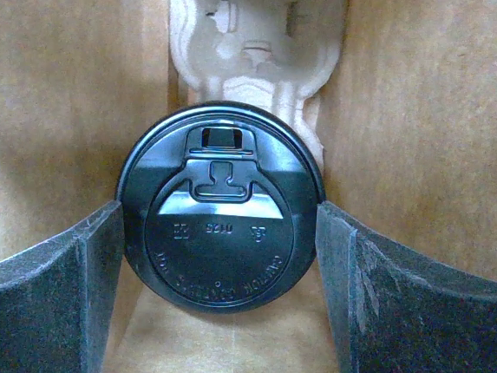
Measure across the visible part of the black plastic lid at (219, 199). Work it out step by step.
Physical size: about 8.4 cm
Opposite edges: (200, 309), (236, 102)
Size in pixels = sqrt((236 - 200)^2 + (309 - 102)^2) = 210 px
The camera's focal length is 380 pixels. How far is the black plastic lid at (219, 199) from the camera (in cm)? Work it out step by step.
Depth = focal length * physical size / size in pixels = 380 * 8.4 / 210 = 15.2 cm
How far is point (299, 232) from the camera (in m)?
0.144
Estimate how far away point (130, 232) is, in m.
0.144
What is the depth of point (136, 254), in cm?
14.6
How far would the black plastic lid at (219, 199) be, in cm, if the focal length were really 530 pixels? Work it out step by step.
Depth = focal length * physical size / size in pixels = 530 * 8.4 / 210 = 21.2 cm
